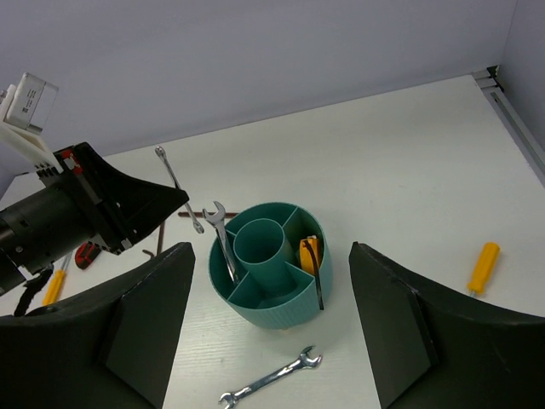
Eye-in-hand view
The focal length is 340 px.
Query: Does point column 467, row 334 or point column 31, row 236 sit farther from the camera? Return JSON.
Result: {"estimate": "point column 31, row 236"}
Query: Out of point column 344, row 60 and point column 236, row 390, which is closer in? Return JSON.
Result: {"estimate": "point column 236, row 390"}
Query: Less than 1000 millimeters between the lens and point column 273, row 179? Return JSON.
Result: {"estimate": true}
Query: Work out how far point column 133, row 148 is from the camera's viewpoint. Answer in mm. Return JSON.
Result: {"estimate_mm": 819}
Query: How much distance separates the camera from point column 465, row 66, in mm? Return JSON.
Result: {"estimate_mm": 636}
